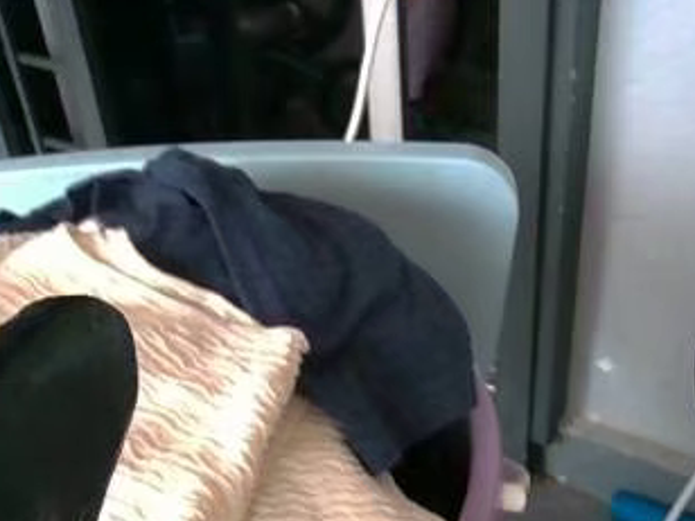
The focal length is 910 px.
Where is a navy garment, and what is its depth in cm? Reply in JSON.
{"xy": [296, 260], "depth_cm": 36.9}
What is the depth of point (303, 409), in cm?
34.7
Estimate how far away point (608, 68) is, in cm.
80.2
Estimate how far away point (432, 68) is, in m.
1.016
